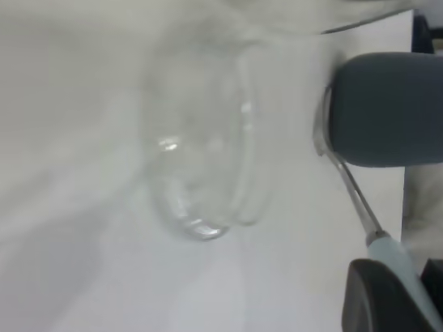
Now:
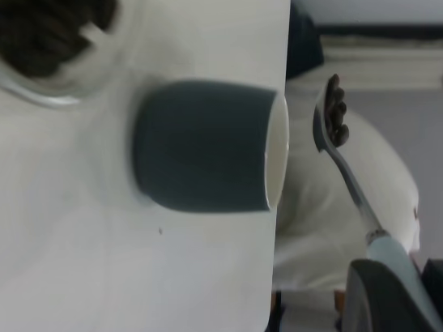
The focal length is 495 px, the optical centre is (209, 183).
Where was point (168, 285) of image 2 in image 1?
[342, 242]
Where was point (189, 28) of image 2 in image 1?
[359, 21]
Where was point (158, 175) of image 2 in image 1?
[353, 135]
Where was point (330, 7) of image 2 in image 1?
out of view
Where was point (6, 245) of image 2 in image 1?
[274, 170]
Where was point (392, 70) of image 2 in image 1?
out of view
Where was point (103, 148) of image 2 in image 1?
[315, 111]
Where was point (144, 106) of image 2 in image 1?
[337, 81]
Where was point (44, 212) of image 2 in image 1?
[289, 152]
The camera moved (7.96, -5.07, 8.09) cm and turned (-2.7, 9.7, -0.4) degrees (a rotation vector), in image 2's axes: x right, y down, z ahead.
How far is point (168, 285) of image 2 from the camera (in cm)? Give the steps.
Match in image 1: (342, 242)
Lens distortion: small
Corrected for the turn = (342, 242) rotated by (2.7, -9.7, 0.4) degrees = (255, 218)
Parallax in x = 255 − 168 = 87 px
Pixels from centre = 255 − 209 = 46 px
Depth = (focal length × move right − pixels from centre × move ahead) ÷ parallax = (495 × 7.96 − 46 × 8.09) ÷ 87 = (3940.2 − 372.14) ÷ 87 = 3568.06 ÷ 87 = 41.0 cm
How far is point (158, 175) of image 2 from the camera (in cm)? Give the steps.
Match in image 1: (353, 135)
Lens distortion: small
Corrected for the turn = (353, 135) rotated by (2.7, -9.7, 0.4) degrees = (266, 114)
Parallax in x = 266 − 158 = 108 px
Pixels from centre = 266 − 209 = 57 px
Depth = (focal length × move right − pixels from centre × move ahead) ÷ parallax = (495 × 7.96 − 57 × 8.09) ÷ 108 = (3940.2 − 461.13) ÷ 108 = 3479.07 ÷ 108 = 32.2 cm
